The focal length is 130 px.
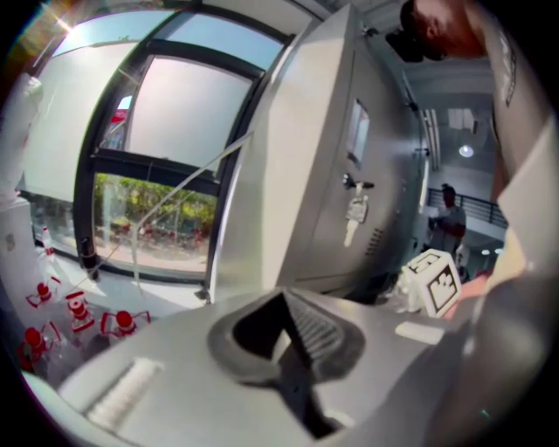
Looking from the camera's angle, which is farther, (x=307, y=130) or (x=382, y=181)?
(x=382, y=181)

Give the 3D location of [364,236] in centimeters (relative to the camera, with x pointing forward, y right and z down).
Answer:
(22.0, 15.7, 2.2)

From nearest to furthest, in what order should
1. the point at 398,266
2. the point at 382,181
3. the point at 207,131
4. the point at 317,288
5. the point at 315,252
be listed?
the point at 315,252 → the point at 317,288 → the point at 382,181 → the point at 398,266 → the point at 207,131

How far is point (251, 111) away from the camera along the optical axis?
2.032ft

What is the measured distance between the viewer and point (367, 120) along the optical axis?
0.15 m

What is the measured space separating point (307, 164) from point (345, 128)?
0.08 meters

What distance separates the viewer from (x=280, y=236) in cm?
14.9

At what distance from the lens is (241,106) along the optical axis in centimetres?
63.7

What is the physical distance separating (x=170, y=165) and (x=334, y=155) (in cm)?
81.7

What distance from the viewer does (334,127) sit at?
12.6 cm

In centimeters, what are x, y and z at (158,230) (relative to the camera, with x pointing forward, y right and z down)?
(68.2, -79.8, 4.5)

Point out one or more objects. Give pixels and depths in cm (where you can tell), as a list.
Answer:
- hanging key [356, 213]: 13.0 cm
- person [448, 215]
- grey locker door [376, 157]: 18.5 cm

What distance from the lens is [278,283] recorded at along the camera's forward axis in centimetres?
14.4

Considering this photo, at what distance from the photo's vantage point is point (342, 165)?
14.6 cm

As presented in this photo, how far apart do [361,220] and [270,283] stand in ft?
0.41

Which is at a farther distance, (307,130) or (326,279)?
(326,279)

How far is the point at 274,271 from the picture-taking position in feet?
0.48
